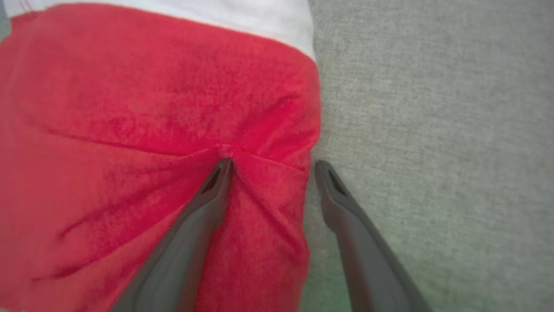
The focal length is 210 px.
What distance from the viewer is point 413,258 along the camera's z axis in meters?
0.082

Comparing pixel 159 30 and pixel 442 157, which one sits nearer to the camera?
pixel 442 157

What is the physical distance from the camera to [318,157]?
0.315 ft

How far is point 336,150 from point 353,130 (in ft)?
0.040

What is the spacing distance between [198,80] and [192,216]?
0.231 ft

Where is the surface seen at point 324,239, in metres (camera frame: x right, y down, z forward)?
(0.021, 0.036, 0.088)

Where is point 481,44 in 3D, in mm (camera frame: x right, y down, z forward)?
(101, -53, 98)

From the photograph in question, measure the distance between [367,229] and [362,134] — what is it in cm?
4.4

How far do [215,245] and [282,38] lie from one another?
0.105 metres

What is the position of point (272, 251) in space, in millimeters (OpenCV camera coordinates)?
(-2, 40, 86)

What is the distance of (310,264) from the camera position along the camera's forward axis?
0.087m

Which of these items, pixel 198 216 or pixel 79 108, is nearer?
pixel 198 216

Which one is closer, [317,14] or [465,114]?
[465,114]

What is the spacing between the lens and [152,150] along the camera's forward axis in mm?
103

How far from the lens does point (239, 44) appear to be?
11.1cm

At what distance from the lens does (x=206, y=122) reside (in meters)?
0.104

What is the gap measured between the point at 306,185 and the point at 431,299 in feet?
0.215

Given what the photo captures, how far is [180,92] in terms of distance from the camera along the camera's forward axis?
0.109m

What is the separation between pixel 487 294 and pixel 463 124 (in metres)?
0.069

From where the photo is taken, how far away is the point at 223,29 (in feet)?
0.374

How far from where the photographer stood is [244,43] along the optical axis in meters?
0.110
